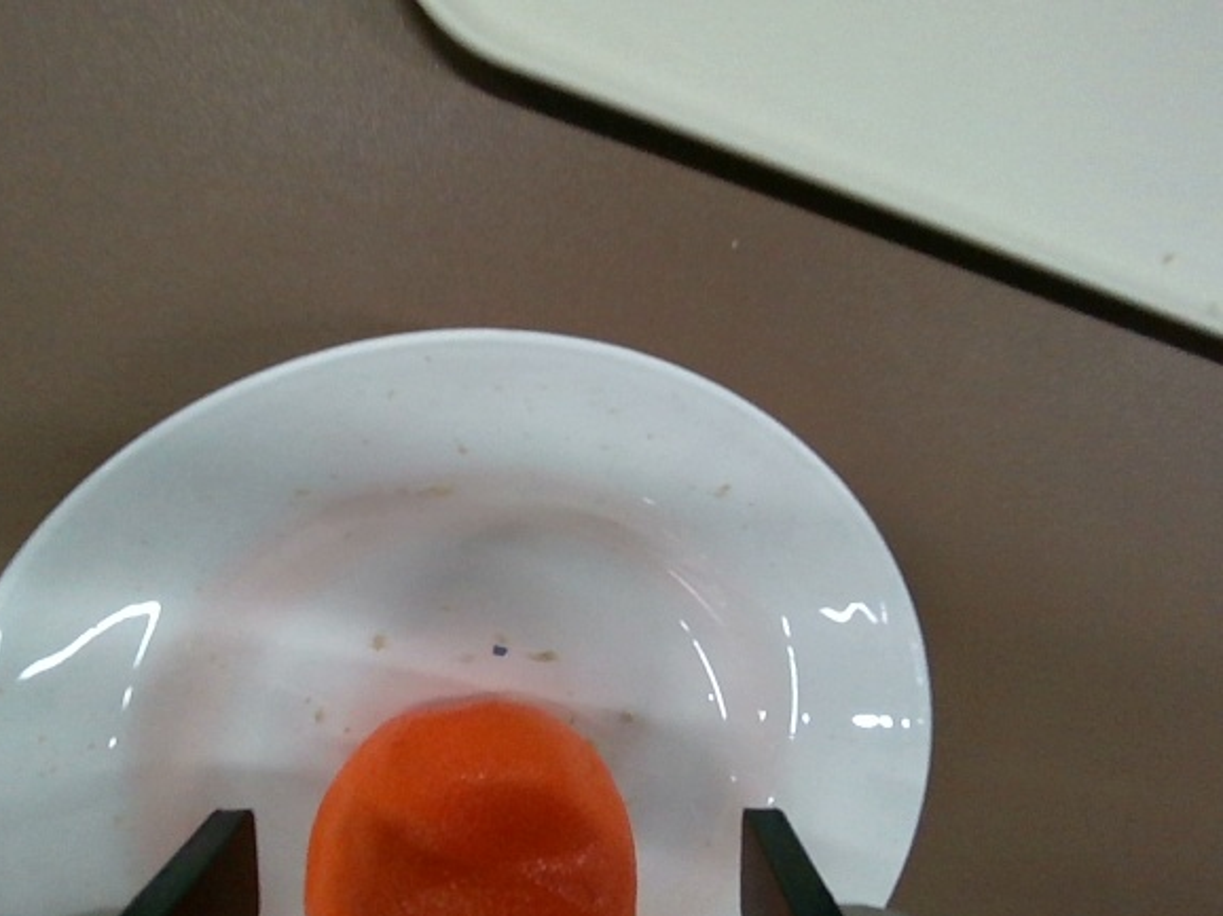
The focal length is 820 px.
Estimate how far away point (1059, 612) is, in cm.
24.0
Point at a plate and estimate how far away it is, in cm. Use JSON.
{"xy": [293, 551], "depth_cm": 17.7}
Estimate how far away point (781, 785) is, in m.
0.22
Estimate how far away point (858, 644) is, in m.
0.20
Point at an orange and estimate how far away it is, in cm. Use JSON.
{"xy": [472, 857], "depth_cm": 15.5}
